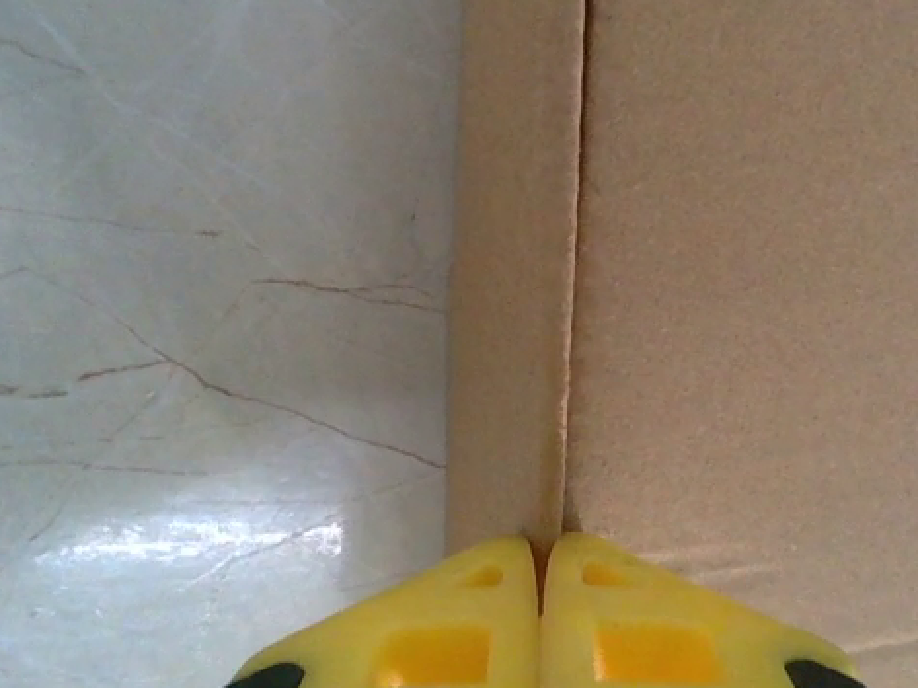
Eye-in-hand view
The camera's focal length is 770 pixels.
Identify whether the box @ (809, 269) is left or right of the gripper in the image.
right

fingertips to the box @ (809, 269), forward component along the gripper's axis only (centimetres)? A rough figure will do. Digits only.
5

